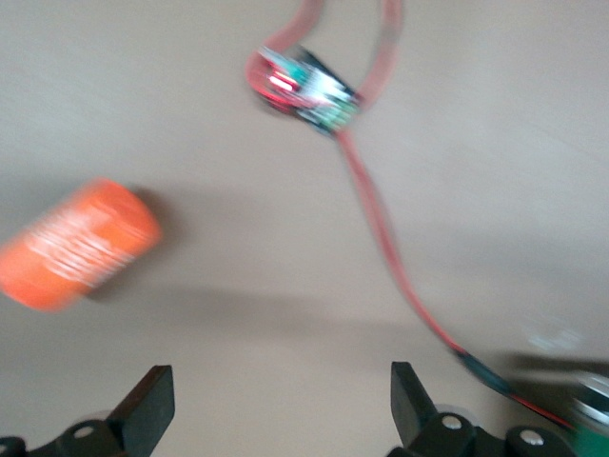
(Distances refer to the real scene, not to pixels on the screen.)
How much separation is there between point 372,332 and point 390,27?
21.6cm

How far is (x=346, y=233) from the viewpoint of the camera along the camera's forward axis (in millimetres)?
266

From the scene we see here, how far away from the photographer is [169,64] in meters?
0.24

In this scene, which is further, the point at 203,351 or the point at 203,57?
the point at 203,351

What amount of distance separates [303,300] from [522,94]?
21.4 centimetres

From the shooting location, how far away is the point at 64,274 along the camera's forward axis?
0.723 ft

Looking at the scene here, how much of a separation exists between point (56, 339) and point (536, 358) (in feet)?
1.20

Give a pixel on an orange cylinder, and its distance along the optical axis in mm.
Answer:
(77, 243), 216 mm

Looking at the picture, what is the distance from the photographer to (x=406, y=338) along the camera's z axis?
28.1 centimetres

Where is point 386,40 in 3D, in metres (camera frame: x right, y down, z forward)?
(0.053, -0.129, 0.246)

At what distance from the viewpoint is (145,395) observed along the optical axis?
0.12 m

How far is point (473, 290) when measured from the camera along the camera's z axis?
10.94 inches

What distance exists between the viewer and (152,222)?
0.25m

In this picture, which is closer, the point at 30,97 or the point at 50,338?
the point at 30,97

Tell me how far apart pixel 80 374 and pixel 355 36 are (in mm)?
311

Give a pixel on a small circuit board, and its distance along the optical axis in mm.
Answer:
[309,87], 238 mm

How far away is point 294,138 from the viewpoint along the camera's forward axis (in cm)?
25.3

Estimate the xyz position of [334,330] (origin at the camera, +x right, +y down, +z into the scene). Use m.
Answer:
(0.020, 0.074, 0.277)
